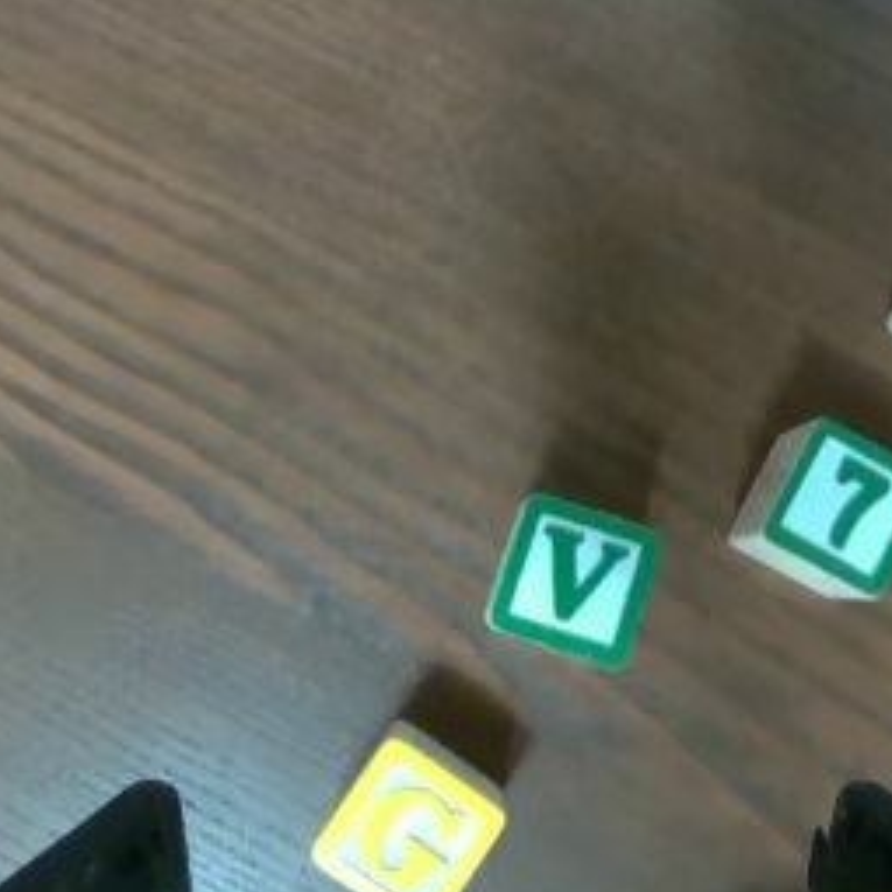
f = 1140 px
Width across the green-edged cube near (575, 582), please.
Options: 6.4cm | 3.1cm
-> 3.1cm
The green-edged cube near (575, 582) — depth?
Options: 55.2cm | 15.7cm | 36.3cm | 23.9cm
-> 23.9cm
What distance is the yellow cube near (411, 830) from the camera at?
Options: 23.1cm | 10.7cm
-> 23.1cm
